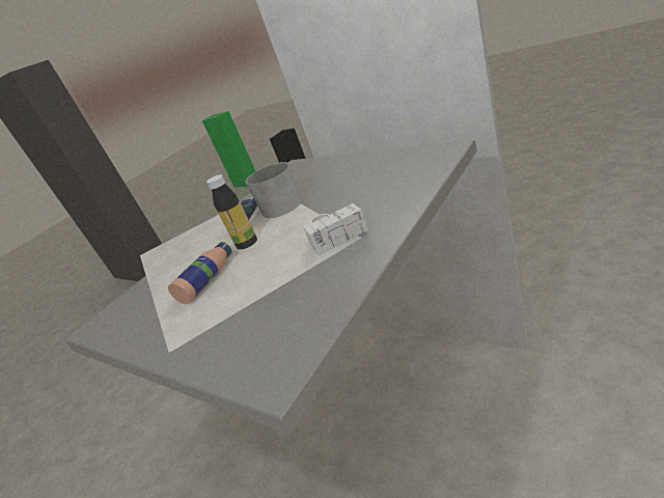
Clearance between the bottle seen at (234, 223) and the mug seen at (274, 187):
6.7 centimetres
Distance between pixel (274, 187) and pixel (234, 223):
12.2 centimetres
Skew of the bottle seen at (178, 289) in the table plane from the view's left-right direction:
64 deg
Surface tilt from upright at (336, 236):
0 deg
